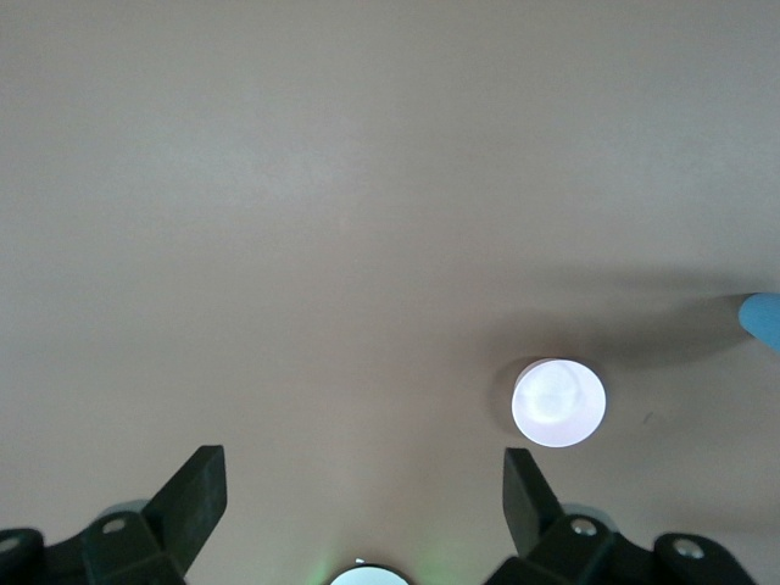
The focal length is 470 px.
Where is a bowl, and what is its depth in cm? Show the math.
Position in the image: (558, 401)
Endpoints: (511, 403), (606, 403)
Size in pixels = 606 - 511 = 95 px
Actual size: about 12.0 cm
Depth = focal length * actual size / size in pixels = 470 * 12.0 / 95 = 59.4 cm
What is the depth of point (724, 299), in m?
0.61
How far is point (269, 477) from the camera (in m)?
0.68
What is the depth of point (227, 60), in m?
0.59
